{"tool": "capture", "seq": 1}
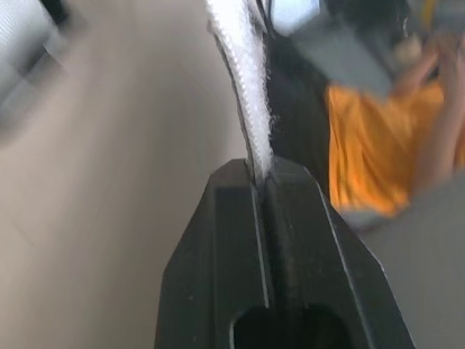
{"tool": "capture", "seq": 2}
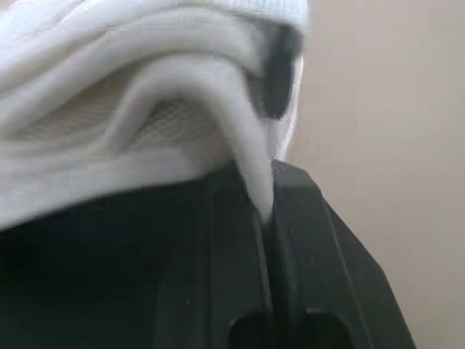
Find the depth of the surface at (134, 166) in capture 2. 0.08 m
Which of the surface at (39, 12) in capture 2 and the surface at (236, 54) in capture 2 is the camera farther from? The surface at (39, 12) in capture 2
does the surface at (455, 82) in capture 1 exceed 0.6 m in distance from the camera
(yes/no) Yes
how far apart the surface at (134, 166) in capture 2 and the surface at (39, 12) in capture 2 0.04 m
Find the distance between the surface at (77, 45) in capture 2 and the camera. 0.07 m
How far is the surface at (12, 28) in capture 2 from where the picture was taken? 0.09 m
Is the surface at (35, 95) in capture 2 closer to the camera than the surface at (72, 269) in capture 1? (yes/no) Yes
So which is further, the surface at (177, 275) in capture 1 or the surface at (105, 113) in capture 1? The surface at (105, 113) in capture 1
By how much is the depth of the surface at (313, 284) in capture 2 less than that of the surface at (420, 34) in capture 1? 0.26 m
